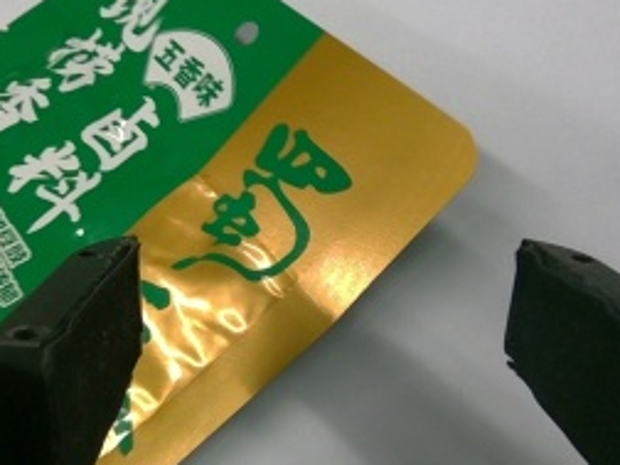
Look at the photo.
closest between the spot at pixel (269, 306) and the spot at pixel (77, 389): The spot at pixel (77, 389)
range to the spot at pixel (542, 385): 3.5 in
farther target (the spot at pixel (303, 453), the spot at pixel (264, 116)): The spot at pixel (264, 116)
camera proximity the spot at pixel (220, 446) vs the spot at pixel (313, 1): The spot at pixel (220, 446)
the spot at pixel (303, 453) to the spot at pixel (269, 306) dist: 1.5 in
